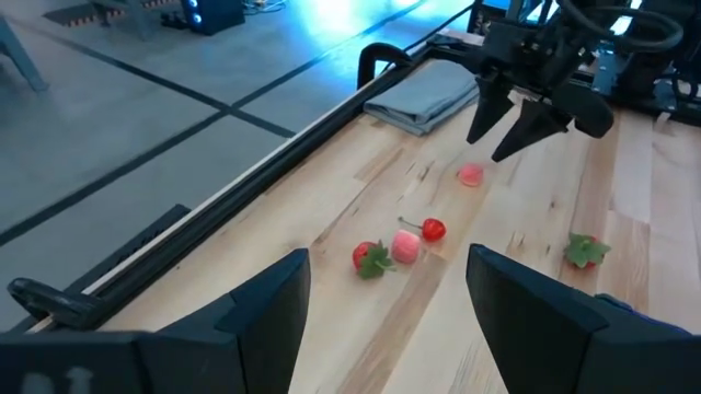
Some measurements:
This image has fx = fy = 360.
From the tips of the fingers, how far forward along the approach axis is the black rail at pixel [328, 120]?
429 mm along the approach axis.
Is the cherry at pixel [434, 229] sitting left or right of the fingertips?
Hmm, right.
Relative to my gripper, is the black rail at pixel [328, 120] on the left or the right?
It's left for the black rail at pixel [328, 120].
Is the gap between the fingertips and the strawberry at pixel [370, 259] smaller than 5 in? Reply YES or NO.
NO.
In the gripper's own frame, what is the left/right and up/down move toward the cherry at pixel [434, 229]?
Go 72 mm to the right and 98 mm down.
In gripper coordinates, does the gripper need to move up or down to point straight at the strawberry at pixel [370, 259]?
It's down.
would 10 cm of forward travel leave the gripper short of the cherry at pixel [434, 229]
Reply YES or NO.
YES.
